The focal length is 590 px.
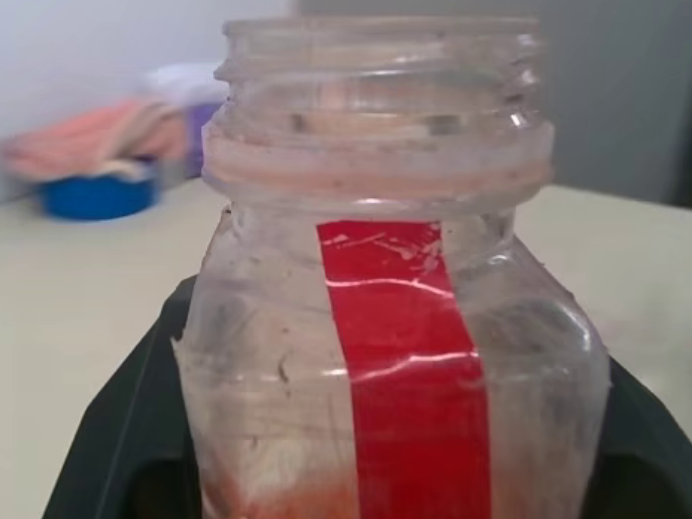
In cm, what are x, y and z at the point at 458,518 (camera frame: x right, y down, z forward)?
(1.2, 2.7, 6.4)

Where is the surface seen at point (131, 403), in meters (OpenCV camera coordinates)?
(-0.024, 0.016, 0.065)

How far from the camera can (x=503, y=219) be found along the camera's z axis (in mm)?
70

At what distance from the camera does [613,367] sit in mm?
75

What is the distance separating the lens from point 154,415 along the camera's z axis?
6.4cm

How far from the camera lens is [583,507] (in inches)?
2.67

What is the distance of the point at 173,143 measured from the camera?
0.621 m

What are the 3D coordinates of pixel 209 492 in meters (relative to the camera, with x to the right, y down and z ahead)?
(-0.015, 0.025, 0.064)

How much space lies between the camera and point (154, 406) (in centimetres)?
6.5

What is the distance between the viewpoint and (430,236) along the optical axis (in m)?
0.067

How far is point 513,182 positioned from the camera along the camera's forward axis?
6.5cm

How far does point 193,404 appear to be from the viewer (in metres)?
0.064
